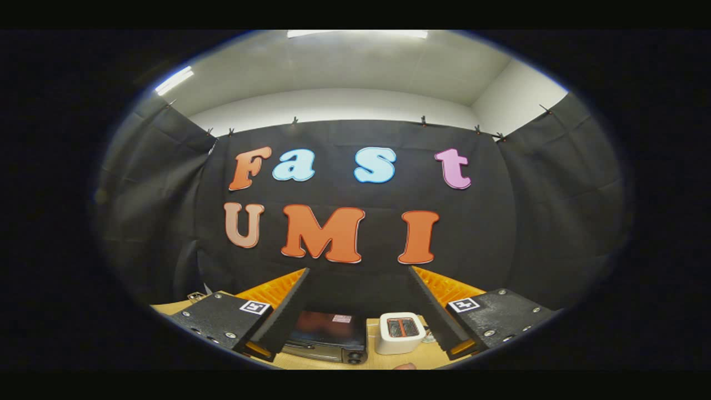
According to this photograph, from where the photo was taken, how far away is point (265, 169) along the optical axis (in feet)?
2.824

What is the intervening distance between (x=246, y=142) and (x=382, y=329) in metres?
1.277

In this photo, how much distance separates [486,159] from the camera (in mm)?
891

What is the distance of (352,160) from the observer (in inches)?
33.47

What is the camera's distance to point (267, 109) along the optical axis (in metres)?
1.874

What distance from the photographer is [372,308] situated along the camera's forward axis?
683mm

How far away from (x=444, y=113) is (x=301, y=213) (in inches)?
103.31

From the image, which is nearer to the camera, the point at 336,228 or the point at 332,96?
the point at 336,228

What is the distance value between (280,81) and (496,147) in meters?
2.686

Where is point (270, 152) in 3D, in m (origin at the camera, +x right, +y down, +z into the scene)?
(-0.498, -0.351, 0.888)

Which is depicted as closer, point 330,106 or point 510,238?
point 510,238

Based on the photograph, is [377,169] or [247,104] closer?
[377,169]

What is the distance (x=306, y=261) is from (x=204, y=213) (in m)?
0.750

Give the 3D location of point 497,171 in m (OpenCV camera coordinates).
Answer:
(0.856, -0.256, 0.870)

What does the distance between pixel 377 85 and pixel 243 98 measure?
2057 millimetres

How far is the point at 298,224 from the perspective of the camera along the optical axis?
0.770 m

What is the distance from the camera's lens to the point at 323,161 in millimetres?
851

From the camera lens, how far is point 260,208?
2.624 feet

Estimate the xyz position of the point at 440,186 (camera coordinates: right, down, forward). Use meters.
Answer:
(0.390, -0.114, 0.823)

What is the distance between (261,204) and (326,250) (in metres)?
0.421

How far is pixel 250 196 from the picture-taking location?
82.1cm
